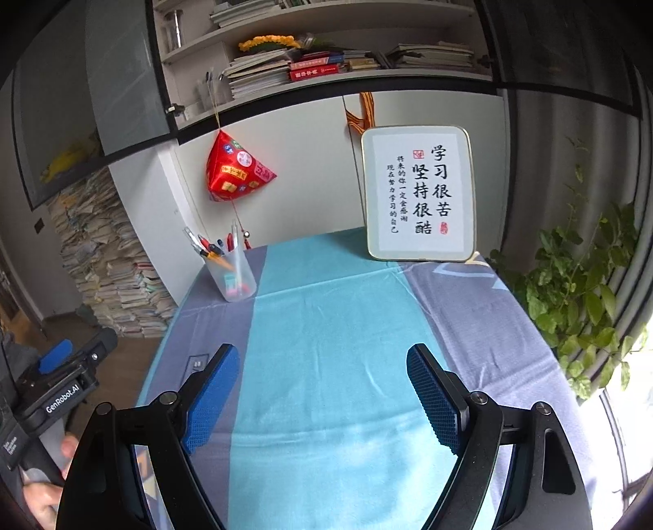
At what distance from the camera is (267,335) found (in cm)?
35.2

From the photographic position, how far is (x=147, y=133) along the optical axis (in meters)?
0.47

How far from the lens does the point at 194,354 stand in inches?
13.39

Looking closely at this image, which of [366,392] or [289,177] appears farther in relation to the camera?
[289,177]

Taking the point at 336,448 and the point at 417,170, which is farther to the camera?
the point at 417,170

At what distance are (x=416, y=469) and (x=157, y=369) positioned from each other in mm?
387

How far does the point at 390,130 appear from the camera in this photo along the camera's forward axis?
374 mm

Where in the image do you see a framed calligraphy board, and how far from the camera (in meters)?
(420, 196), 0.387 meters

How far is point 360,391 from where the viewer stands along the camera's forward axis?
256 millimetres

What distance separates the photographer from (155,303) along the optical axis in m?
1.02

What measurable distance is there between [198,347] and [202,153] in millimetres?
572

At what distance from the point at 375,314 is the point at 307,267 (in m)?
0.18

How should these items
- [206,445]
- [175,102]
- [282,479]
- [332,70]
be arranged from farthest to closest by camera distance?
[175,102] > [332,70] > [206,445] > [282,479]

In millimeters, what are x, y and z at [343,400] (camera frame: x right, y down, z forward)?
(20, 133, 252)

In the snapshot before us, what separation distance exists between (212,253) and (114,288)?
1.10 m

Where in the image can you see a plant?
(580, 285)

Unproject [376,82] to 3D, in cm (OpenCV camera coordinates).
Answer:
(14.1, -53.5, 52.4)

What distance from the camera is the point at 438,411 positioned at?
0.241ft

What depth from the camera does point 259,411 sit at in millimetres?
254
